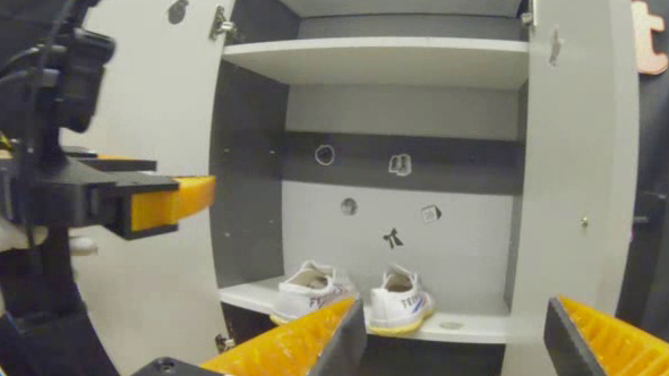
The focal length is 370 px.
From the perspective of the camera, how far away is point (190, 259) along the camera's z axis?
0.494 m

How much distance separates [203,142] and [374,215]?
35.6cm

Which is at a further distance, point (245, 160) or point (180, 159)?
point (245, 160)

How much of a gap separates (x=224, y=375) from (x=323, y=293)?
0.379m

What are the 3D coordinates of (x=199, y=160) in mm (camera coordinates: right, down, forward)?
(-204, -41, 515)

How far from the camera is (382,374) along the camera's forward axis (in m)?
0.580

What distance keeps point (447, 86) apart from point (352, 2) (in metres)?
0.272

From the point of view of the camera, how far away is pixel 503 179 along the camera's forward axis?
60.7 centimetres

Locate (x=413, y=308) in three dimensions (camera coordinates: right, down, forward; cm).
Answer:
(9.2, 17.6, 43.6)

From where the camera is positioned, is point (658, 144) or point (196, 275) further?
point (658, 144)

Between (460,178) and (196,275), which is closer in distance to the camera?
(196,275)

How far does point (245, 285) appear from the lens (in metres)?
0.623

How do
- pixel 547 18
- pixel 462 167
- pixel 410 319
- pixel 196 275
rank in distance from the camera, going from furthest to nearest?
pixel 462 167
pixel 196 275
pixel 410 319
pixel 547 18

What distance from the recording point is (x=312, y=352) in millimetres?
113

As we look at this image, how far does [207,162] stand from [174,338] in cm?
29.2

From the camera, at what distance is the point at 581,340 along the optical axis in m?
0.091

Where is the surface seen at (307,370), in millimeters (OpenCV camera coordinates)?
(-13, 64, 102)

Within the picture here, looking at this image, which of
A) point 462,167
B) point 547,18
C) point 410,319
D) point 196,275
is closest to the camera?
point 547,18

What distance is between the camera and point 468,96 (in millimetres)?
626

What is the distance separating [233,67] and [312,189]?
315 millimetres

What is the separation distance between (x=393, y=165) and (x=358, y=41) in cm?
30.0

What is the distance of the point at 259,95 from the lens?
660 millimetres

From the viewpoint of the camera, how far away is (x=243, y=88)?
0.609 metres
